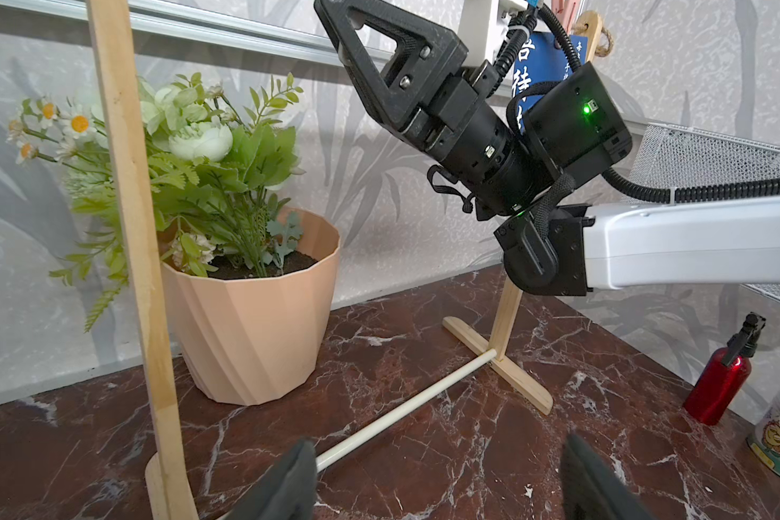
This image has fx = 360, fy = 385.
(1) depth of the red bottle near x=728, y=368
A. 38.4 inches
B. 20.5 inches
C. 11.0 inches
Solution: B
